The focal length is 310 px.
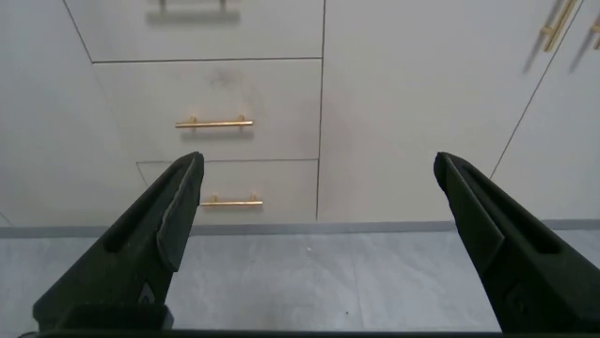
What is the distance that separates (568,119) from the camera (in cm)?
65.4

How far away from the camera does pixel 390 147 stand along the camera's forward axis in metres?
0.69

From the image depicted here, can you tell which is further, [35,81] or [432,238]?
[432,238]

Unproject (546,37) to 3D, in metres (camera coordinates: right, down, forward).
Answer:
(0.428, -0.228, 0.531)

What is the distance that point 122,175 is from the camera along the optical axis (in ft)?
2.38

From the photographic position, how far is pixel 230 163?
70.5cm

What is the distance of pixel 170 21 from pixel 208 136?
23.3 centimetres

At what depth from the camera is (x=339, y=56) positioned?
0.54 m

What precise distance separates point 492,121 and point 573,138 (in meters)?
0.21

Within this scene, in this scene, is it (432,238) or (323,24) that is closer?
(323,24)

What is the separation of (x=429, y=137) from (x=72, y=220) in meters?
0.96

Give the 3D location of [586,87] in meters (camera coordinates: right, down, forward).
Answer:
(0.560, -0.160, 0.601)

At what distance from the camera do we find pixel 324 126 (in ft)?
2.11

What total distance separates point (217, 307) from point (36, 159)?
1.739 ft

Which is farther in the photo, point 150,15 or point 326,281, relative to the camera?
point 326,281

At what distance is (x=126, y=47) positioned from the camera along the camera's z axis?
0.52m

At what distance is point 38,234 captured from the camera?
857 millimetres

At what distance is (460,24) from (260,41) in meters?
0.34

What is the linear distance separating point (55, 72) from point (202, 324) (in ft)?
1.94

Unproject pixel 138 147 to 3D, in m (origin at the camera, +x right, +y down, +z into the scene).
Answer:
(-0.350, -0.047, 0.667)

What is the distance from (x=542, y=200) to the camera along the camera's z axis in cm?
84.5
